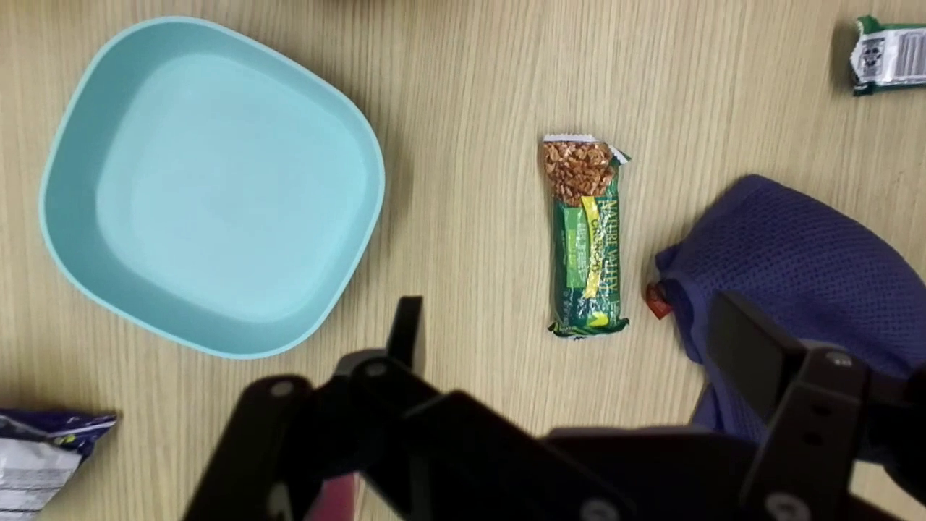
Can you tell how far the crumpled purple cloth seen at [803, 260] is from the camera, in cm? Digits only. 31.2
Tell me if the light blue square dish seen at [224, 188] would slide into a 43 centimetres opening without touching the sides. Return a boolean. true
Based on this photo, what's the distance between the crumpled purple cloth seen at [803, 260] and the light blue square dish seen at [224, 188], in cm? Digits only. 36.1
